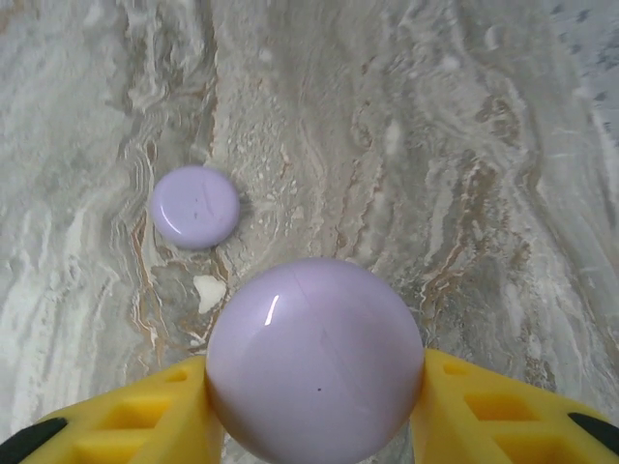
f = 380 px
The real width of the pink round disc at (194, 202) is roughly 0.048m.
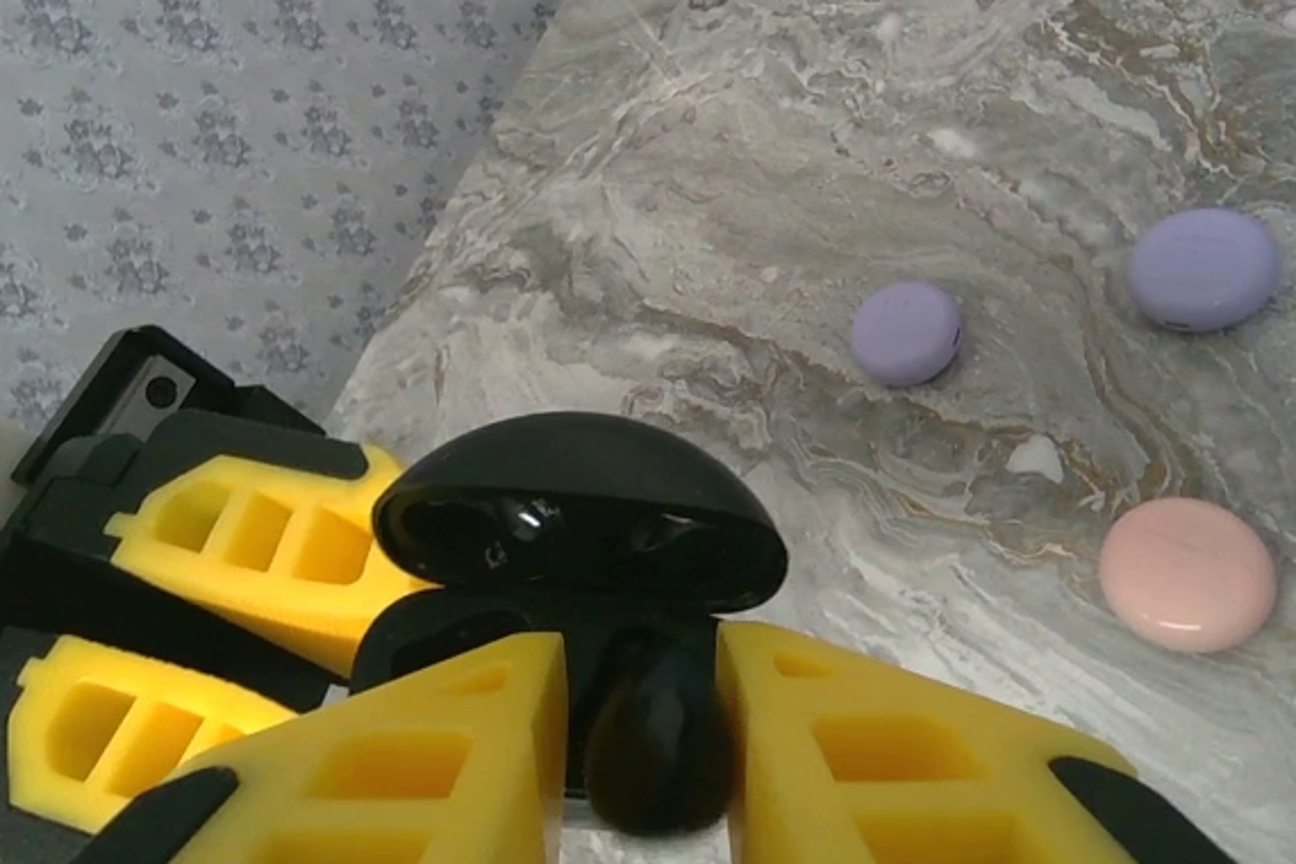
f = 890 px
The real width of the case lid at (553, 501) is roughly 0.020m.
